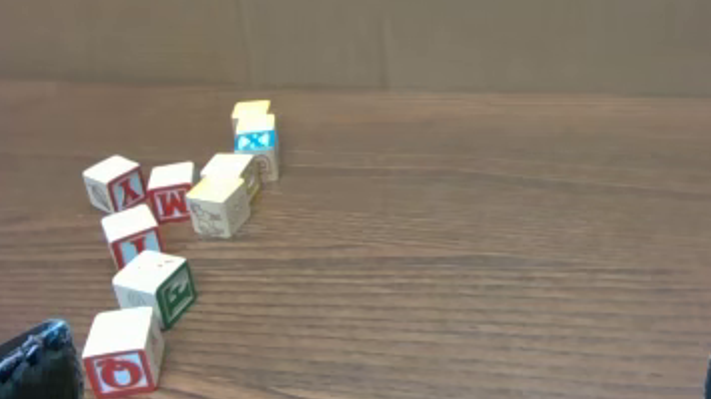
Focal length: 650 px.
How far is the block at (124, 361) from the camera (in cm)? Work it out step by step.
True size ≈ 4.1 cm
Edges: (115, 312), (131, 394)
Apparent size = √((131 − 115)² + (394 − 312)²) = 84 px
Distance = focal length × true size ÷ apparent size = 650 × 4.1 ÷ 84 = 31.7 cm
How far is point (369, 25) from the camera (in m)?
0.624
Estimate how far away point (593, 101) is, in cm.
58.9
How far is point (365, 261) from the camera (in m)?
0.408
